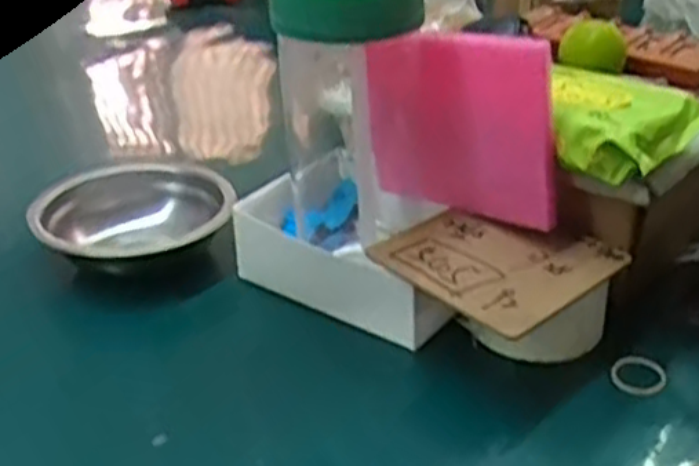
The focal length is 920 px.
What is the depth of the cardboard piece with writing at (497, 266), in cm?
53.1
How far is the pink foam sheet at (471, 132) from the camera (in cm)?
54.5
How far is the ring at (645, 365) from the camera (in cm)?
52.3
